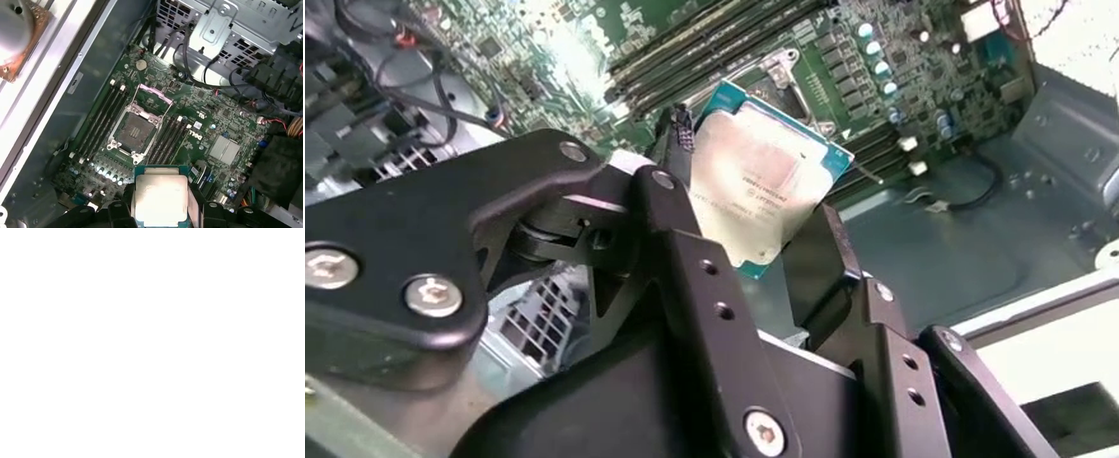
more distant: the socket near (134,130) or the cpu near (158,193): socket
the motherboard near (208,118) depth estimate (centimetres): 35.3
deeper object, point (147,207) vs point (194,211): point (147,207)
